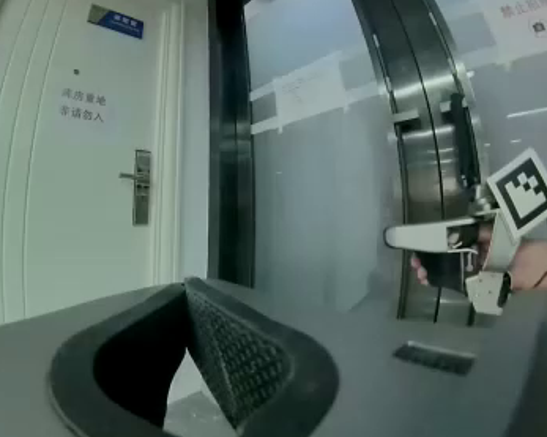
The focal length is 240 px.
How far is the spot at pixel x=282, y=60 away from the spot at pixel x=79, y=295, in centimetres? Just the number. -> 138.8
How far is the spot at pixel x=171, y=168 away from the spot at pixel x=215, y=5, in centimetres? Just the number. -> 113.6
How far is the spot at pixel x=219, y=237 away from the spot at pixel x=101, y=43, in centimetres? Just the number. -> 109.4
